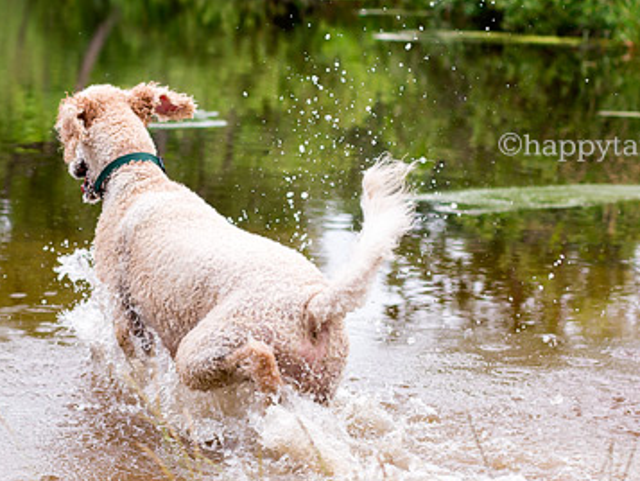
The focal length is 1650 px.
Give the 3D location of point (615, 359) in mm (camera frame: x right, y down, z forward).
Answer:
(1191, 484, 6845)

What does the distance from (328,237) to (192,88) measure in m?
6.65

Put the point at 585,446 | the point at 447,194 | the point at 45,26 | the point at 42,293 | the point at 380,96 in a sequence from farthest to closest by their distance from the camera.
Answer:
the point at 45,26 > the point at 380,96 > the point at 447,194 > the point at 42,293 > the point at 585,446

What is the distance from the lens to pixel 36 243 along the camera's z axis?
342 inches

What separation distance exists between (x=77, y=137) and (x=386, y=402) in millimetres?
1844

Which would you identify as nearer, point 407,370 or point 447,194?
point 407,370

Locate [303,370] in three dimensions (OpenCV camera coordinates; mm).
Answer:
(-53, 419, 5335)

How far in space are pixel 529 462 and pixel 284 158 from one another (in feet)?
21.3

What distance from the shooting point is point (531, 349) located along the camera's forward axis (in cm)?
698

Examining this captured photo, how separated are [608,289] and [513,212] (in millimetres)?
1930

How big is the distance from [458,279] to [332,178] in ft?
9.74

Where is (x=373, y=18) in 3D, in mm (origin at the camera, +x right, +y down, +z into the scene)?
(761, -3183, 23911)

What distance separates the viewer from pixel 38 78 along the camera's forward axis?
16007mm

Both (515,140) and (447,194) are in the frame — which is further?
(515,140)

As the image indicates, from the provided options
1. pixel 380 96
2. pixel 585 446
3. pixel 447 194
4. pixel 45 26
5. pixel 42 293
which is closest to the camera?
pixel 585 446

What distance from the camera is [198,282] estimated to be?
5674 millimetres

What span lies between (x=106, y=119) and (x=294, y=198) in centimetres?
336

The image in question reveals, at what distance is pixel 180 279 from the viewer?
5777 millimetres

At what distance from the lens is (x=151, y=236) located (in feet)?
20.2

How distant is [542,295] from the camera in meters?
7.95

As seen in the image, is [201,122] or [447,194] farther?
[201,122]

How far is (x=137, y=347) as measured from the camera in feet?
20.5

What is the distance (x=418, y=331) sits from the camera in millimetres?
7245
